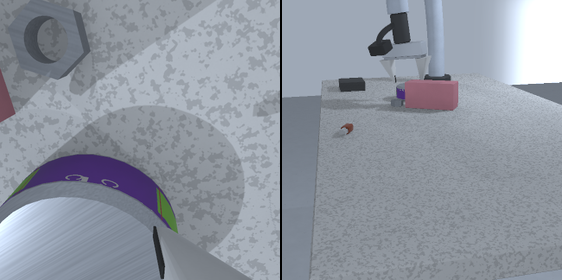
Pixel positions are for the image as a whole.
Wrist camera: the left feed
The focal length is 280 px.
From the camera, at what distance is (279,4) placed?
0.355 feet

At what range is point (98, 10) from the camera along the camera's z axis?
0.109 metres

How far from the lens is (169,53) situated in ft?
0.376

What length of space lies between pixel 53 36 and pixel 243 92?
0.082 meters

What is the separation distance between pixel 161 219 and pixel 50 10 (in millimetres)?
86

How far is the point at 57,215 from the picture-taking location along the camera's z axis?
101mm

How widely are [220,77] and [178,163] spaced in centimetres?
4.2

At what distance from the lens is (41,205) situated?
3.91 inches

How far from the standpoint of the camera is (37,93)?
0.121 meters

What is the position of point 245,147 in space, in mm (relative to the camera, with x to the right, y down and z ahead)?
(46, 3, 127)

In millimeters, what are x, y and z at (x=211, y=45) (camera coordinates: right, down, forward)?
(28, -37, 113)

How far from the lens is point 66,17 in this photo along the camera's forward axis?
0.098 meters

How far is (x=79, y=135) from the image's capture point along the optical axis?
12.7 cm

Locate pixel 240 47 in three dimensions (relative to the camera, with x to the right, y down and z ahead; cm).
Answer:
(3.9, -3.7, 11.3)

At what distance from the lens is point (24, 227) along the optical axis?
103 mm
